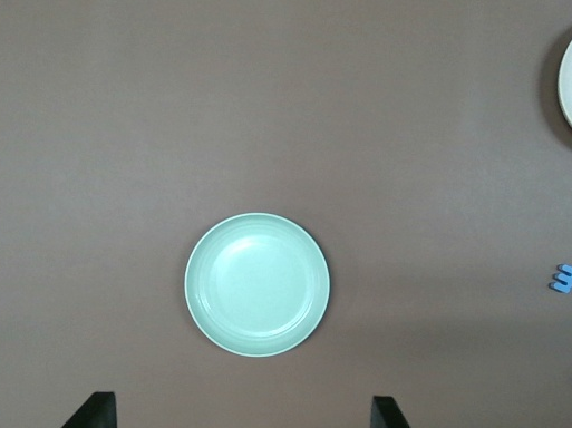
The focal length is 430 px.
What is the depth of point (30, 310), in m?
0.626
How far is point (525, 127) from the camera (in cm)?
60.0
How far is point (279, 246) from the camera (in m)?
0.611
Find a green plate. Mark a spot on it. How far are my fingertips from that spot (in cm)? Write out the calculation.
Where the fingertips would meet: pixel (245, 417), depth ≈ 16.4 cm
Green plate: pixel (258, 282), depth ≈ 61.5 cm
Ahead = object depth - fingertip depth = 61.5 - 16.4 = 45.1 cm
Right of the fingertips ≈ -1.0 cm
Down from the fingertips ≈ -2.2 cm
Total distance = sqrt(ahead^2 + right^2 + down^2) = sqrt(45.1^2 + (-1.0)^2 + (-2.2)^2) = 45.2 cm
